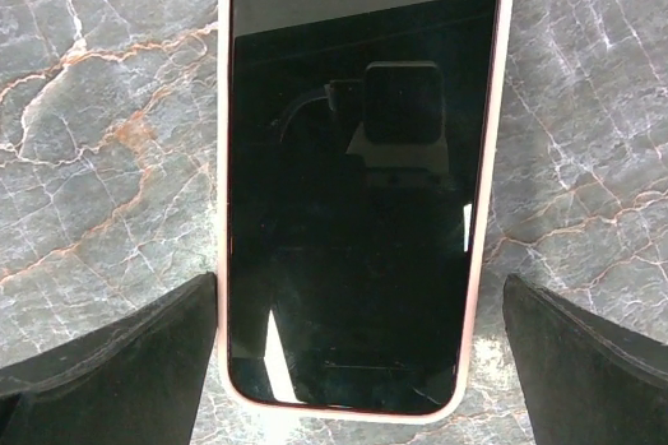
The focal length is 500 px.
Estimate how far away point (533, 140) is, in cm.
14.6
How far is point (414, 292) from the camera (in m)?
0.148
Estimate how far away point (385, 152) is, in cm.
13.9
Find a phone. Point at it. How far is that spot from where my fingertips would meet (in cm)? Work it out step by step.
Where the fingertips would meet: at (360, 285), depth ~ 14.9 cm
Phone: at (365, 17), depth ~ 13.1 cm
Forward = object depth - fingertip depth = 13.1 - 14.9 = -1.8 cm
Right of the fingertips ~ 0.1 cm
Down from the fingertips ~ -7.3 cm
Distance = sqrt(forward**2 + right**2 + down**2) = sqrt((-1.8)**2 + 0.1**2 + (-7.3)**2) = 7.5 cm
